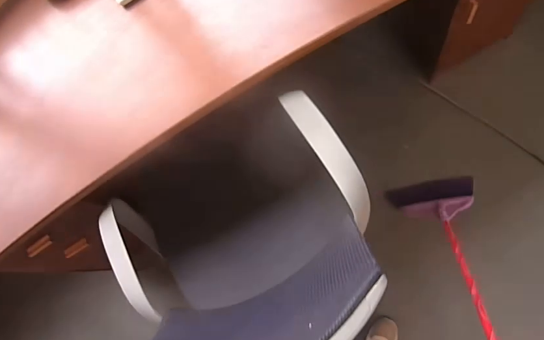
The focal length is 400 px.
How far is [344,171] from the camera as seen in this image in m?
0.746

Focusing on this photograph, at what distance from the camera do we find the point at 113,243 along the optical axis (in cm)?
81.8

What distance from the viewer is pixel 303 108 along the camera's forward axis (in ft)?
2.571

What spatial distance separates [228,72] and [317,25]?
0.670ft

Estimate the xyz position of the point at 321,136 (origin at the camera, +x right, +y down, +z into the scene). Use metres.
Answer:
(0.095, -0.064, 0.762)

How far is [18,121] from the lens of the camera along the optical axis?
2.870ft

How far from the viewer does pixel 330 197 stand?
75.2 cm

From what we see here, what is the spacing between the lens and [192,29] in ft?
2.702

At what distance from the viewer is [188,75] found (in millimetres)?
805

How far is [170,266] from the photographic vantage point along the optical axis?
98.4 centimetres

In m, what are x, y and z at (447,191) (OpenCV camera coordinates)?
(0.641, 0.082, 1.361)

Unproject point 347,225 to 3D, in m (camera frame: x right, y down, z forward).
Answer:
(0.141, 0.104, 0.734)

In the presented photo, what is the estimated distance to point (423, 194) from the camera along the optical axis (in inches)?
54.56
